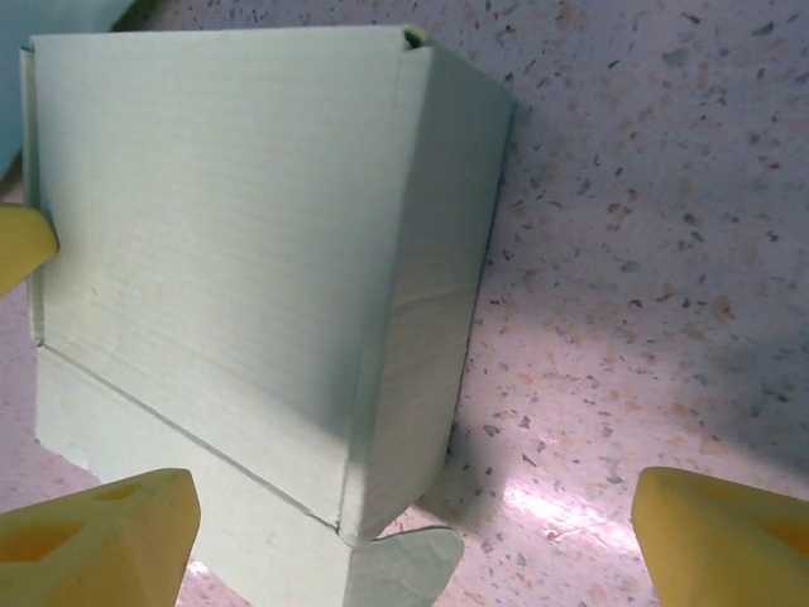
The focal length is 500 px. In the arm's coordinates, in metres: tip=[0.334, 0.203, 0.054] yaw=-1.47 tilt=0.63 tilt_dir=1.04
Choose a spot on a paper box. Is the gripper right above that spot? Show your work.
Paper box: at (268, 199)
Spot straight below the gripper: (497, 424)
Offset right in the picture ~ -0.037 m
Offset up in the picture ~ 0.057 m
Picture right, in the arm's axes = (cos(yaw), sin(yaw)) = (cos(-1.47), sin(-1.47)) = (0.101, -0.995)
Picture up, in the arm's axes = (-sin(yaw), cos(yaw)) = (0.995, 0.101)
Move = offset right * picture right + offset up * picture up = -0.037 * (0.101, -0.995) + 0.057 * (0.995, 0.101) = (0.053, 0.043) m
New position = tip + move = (0.334, 0.203) + (0.053, 0.043) = (0.387, 0.246) m
Length of the move = sqrt(0.053**2 + 0.043**2) = 0.068 m
Lined up (within 0.02 m)? 0.068 >= 0.02, so no
